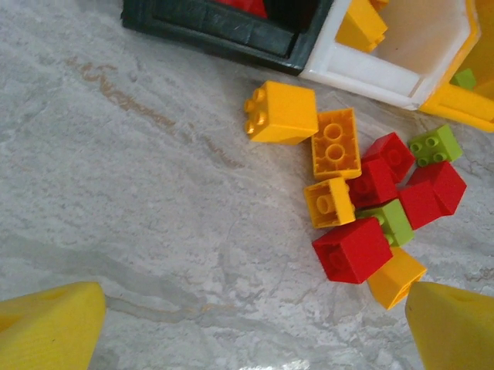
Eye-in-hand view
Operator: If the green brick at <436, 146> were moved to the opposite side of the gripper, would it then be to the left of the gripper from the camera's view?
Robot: yes
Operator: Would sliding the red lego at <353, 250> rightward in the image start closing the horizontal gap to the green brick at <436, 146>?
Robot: yes
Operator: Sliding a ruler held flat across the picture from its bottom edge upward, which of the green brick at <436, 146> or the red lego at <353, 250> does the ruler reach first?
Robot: the red lego
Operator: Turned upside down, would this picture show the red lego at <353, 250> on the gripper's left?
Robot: yes
